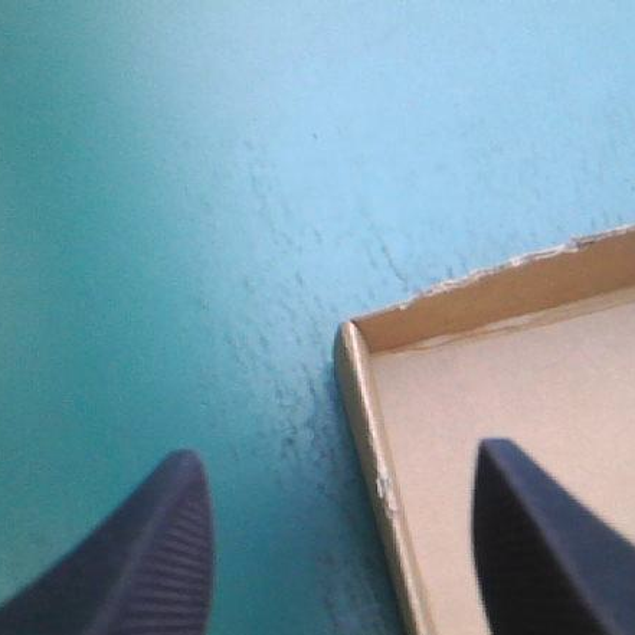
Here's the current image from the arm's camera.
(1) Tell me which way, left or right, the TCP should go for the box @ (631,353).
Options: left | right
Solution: right
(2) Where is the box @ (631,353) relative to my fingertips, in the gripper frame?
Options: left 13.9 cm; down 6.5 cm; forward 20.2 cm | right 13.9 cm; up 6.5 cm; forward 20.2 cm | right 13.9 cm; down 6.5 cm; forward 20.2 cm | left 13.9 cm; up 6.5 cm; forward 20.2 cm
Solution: right 13.9 cm; down 6.5 cm; forward 20.2 cm
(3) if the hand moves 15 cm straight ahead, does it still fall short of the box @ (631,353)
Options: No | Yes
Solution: Yes
